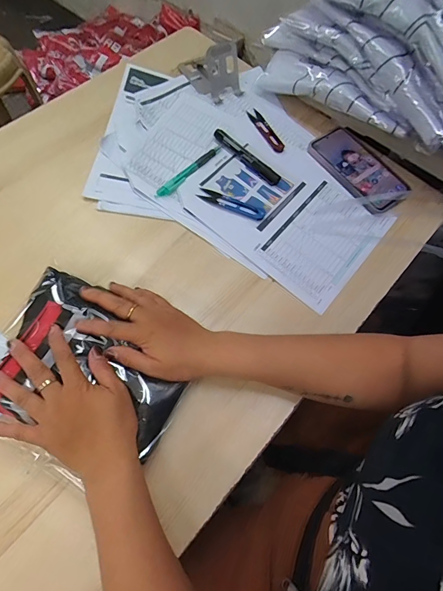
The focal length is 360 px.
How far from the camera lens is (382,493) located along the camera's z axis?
0.842ft

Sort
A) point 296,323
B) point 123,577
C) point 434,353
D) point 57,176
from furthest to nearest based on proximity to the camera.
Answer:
point 57,176 → point 296,323 → point 434,353 → point 123,577

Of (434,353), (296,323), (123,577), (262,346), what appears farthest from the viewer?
(296,323)

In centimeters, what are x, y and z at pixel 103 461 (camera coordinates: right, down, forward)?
(-10.7, 15.0, 32.4)

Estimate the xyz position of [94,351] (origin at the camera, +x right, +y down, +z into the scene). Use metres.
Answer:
(-0.138, 0.061, 0.388)

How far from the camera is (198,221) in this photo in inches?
20.14

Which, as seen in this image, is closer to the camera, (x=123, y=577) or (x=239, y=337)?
(x=123, y=577)

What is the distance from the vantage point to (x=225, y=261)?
502 mm

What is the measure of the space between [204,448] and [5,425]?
206 mm

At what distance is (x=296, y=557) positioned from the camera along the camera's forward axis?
380mm

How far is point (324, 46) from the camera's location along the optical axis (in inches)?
21.74

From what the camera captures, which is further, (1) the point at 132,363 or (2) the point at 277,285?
(2) the point at 277,285

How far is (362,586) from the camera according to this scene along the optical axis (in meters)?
0.225

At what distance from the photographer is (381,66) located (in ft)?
1.646

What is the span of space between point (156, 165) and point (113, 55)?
127.5cm

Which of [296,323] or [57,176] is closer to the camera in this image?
[296,323]

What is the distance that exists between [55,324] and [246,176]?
13.75 inches

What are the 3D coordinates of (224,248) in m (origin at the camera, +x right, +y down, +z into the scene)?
(0.004, -0.067, 0.504)

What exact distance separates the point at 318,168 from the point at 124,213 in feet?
1.028

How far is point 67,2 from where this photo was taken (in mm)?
2174

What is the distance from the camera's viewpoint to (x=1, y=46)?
1.099 m

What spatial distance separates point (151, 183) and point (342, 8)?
0.372m

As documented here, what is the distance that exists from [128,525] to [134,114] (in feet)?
1.843
